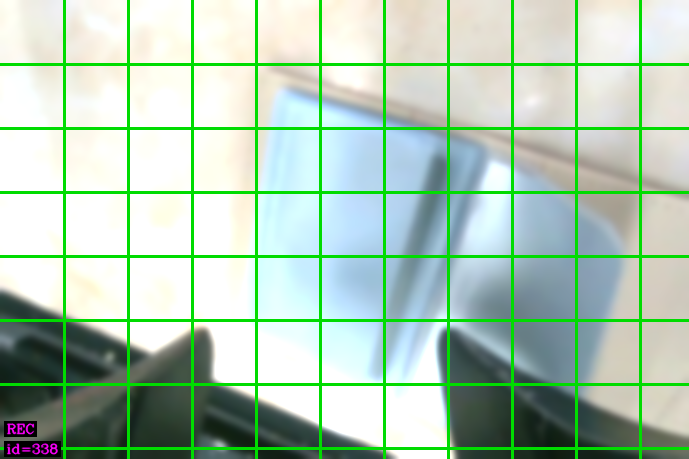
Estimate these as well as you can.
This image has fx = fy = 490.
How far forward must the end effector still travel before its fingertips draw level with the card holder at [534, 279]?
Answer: 1.2 centimeters.
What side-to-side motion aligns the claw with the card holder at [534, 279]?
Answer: 6.4 centimeters to the right.
